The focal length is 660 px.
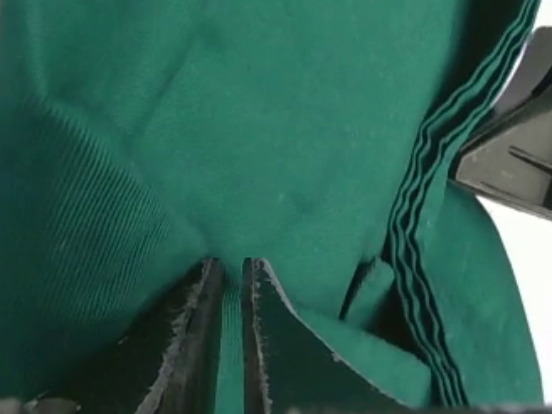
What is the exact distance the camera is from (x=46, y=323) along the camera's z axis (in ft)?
0.36

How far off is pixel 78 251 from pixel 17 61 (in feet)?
0.11

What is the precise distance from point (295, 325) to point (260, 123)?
0.07 m

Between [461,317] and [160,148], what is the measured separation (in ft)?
0.62

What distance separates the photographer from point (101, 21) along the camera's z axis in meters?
0.11

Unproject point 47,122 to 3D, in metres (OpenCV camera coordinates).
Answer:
(-0.035, -0.013, 0.100)

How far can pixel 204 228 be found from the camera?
15.0 centimetres

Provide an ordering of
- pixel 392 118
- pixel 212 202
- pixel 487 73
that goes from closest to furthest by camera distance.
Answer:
1. pixel 212 202
2. pixel 392 118
3. pixel 487 73

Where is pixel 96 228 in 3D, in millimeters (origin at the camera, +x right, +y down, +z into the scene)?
(-31, 3, 112)

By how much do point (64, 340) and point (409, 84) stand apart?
17.2 centimetres

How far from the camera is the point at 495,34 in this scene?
11.74 inches

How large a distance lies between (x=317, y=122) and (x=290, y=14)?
35 mm

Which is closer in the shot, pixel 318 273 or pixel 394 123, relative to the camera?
pixel 318 273

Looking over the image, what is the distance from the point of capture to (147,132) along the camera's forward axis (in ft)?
0.42

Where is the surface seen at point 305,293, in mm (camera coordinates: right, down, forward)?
(9, 25, 198)

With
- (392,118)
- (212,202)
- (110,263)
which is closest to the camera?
(110,263)

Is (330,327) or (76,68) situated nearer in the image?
(76,68)

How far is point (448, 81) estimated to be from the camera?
0.923 ft

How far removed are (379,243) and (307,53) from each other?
0.315 feet

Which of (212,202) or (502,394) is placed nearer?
(212,202)

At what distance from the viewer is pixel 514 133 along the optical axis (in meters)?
0.31

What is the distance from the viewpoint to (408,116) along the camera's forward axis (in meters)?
0.25

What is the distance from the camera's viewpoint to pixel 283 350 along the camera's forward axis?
0.09m
